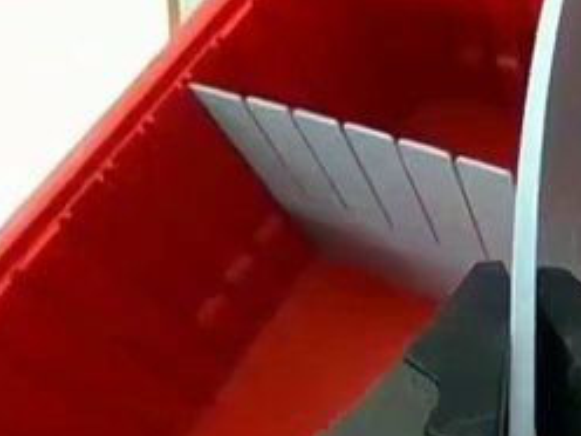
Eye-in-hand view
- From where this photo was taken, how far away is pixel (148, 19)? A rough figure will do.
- about 81 cm
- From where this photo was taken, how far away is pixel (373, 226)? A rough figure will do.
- about 44 cm
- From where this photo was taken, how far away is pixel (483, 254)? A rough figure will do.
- about 39 cm
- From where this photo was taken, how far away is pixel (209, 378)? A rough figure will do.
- about 50 cm
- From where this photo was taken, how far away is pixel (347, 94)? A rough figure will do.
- about 50 cm
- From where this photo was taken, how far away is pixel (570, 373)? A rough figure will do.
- about 7 cm
